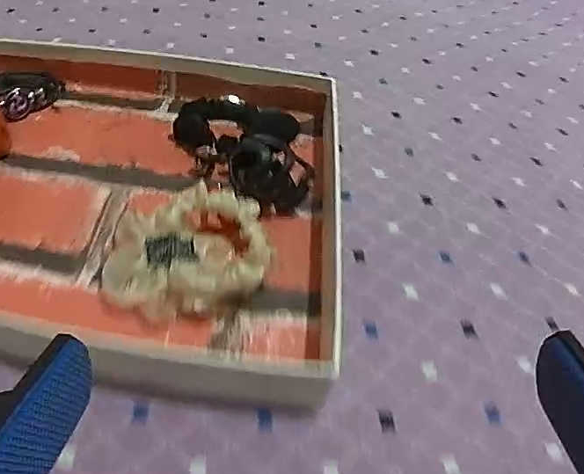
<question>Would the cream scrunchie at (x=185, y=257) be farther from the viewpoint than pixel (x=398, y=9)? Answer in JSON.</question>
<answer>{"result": false}</answer>
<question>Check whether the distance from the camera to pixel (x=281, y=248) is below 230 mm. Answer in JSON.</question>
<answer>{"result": false}</answer>
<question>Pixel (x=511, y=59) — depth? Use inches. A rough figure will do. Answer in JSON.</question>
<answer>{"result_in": 21}</answer>
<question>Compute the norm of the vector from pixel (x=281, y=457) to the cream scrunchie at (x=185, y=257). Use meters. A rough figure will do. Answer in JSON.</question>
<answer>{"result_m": 0.10}</answer>
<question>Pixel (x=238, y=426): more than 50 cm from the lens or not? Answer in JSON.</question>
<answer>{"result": false}</answer>
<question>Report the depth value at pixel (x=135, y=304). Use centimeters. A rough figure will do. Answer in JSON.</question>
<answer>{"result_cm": 26}</answer>
